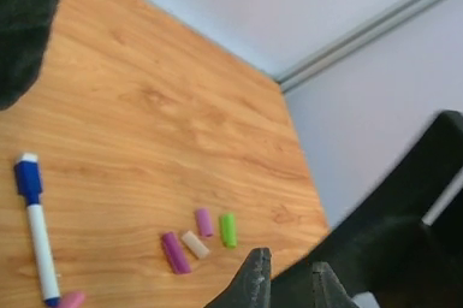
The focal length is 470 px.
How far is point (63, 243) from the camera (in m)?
0.340
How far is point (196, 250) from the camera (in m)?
0.459
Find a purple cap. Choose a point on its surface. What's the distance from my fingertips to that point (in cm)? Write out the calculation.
Where the fingertips would meet: at (293, 269), depth ≈ 14.9 cm
Purple cap: at (172, 248), depth ≈ 43.0 cm
Forward = object depth − fingertip depth = 43.0 − 14.9 = 28.1 cm
Right of the fingertips ≈ -11.2 cm
Down from the fingertips ≈ 1.5 cm
Distance = √(forward² + right² + down²) = √(28.1² + (-11.2)² + 1.5²) = 30.3 cm
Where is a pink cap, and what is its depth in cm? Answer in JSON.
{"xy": [73, 300], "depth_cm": 31.8}
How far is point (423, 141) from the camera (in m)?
0.184
